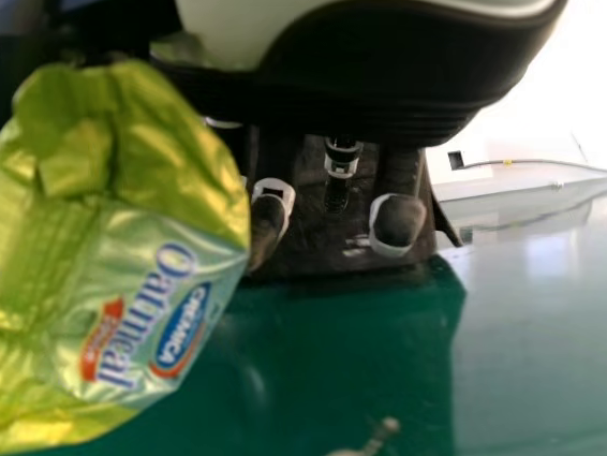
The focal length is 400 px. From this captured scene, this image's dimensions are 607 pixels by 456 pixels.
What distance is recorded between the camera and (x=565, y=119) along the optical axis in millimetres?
692

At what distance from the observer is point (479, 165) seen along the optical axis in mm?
719

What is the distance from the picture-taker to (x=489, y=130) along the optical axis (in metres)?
0.73

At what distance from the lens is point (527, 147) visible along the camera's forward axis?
700 millimetres

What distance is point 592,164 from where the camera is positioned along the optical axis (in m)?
0.64

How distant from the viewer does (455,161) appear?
733mm

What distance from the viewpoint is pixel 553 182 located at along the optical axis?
0.66 meters

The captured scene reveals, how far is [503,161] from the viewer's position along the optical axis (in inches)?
27.84

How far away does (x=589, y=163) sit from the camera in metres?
0.64
